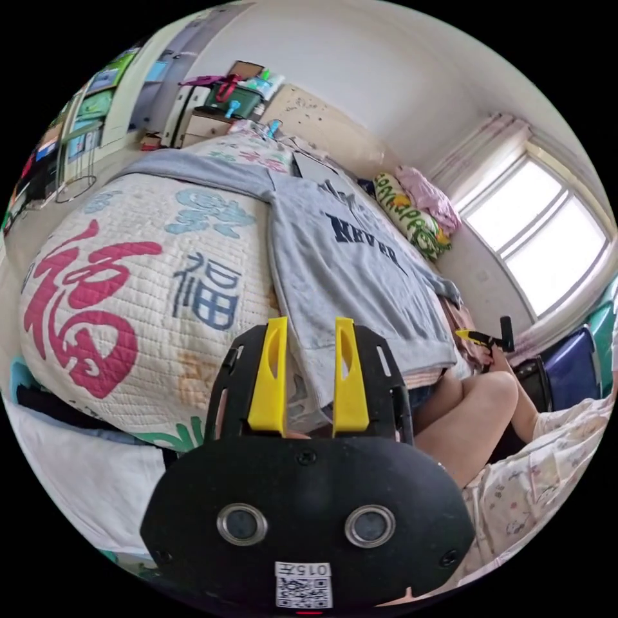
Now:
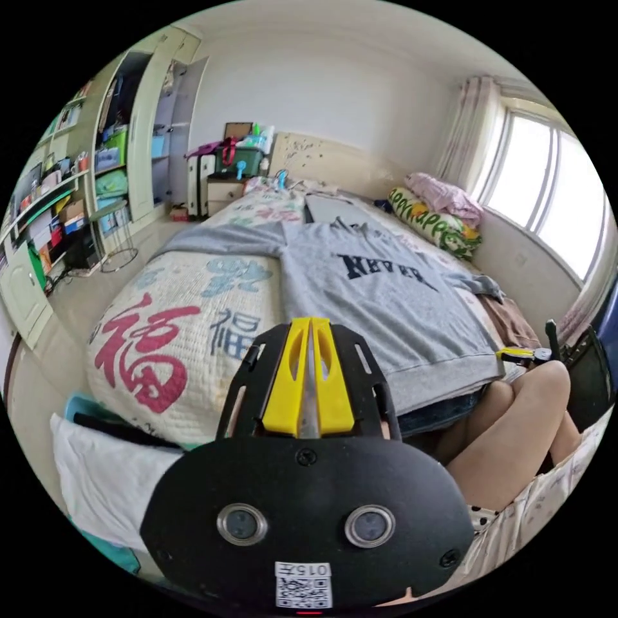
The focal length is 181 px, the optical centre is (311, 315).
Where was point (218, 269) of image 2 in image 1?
[190, 202]
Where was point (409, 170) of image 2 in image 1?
[402, 162]
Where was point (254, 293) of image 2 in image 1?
[234, 240]
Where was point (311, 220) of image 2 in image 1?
[299, 175]
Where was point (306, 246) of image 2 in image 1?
[295, 197]
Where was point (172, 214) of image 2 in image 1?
[143, 142]
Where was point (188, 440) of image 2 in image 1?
[141, 429]
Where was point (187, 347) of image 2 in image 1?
[138, 302]
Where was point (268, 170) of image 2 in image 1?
[260, 116]
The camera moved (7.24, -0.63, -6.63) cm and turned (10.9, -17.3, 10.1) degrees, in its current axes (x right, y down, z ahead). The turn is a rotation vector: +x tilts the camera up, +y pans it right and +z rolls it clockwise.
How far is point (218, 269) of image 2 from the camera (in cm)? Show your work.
In image 1: (190, 202)
Lens distortion: too large to triangulate
Estimated depth: about 44.8 cm
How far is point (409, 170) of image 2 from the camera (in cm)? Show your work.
In image 1: (402, 162)
Lens distortion: too large to triangulate
Estimated depth: about 198.4 cm
